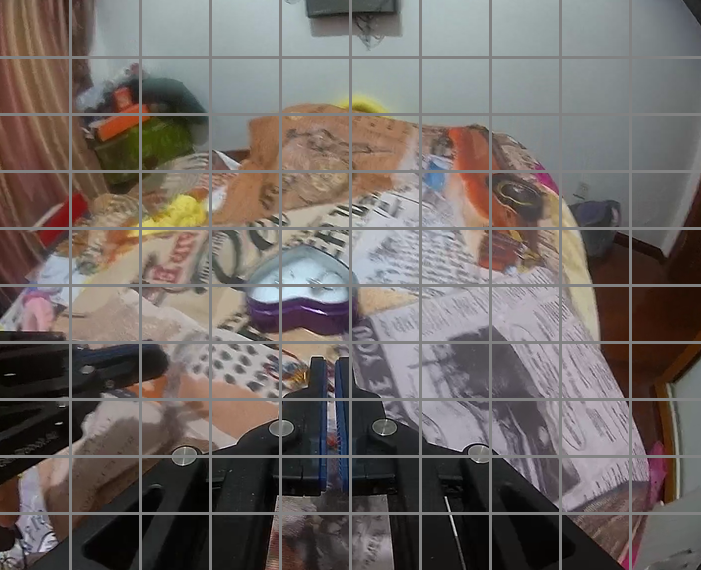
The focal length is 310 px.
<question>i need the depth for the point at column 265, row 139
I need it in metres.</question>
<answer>0.661 m</answer>
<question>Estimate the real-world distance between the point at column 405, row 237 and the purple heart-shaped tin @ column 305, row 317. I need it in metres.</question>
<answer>0.175 m</answer>
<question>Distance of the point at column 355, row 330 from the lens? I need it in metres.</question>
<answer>0.269 m</answer>
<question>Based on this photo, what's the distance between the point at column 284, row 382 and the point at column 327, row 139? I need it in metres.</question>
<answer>0.588 m</answer>
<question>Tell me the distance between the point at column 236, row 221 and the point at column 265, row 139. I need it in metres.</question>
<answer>0.224 m</answer>
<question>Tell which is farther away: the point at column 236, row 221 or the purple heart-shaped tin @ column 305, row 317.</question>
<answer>the point at column 236, row 221</answer>
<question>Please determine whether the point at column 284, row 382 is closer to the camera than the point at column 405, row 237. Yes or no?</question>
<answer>yes</answer>
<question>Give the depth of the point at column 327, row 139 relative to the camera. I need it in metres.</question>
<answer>0.644 m</answer>
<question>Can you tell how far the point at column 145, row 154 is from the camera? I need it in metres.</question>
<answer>1.218 m</answer>
